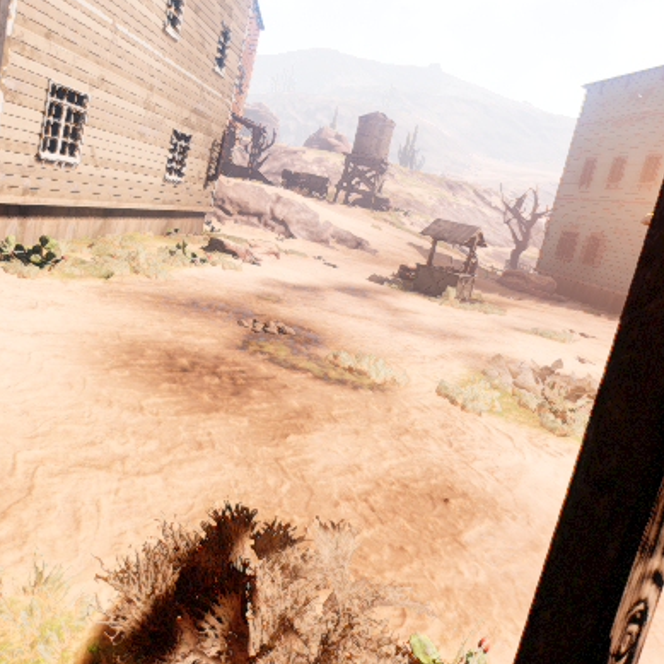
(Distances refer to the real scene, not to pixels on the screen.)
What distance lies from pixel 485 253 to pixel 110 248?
138 feet

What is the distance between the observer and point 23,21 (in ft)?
27.0

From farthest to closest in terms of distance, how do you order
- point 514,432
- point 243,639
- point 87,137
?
point 87,137
point 514,432
point 243,639

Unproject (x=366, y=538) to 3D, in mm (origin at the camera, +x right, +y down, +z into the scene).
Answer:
(194, 1358, 3956)

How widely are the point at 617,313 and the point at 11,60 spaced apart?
2591 cm

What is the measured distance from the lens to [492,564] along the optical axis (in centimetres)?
412

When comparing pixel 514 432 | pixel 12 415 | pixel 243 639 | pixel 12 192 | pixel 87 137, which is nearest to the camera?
pixel 243 639

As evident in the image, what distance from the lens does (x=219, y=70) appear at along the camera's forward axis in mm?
17179

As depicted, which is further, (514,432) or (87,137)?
(87,137)

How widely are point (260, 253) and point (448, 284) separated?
5.93 metres

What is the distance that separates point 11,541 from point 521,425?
18.9ft

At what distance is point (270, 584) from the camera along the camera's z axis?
2782 mm

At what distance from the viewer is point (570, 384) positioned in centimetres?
788

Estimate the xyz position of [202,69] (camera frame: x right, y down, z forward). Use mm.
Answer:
(-4064, -8290, 15931)

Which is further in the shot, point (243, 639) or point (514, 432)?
point (514, 432)

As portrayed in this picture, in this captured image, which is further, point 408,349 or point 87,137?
point 87,137

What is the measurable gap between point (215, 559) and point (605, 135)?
3158cm

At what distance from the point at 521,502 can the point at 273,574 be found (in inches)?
116

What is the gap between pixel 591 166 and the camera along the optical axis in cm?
2949

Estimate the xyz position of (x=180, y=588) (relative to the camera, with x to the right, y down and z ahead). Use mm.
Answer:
(-697, 1135, 2539)

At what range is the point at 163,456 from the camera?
163 inches

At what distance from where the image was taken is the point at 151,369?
5753 millimetres

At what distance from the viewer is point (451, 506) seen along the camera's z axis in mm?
4717
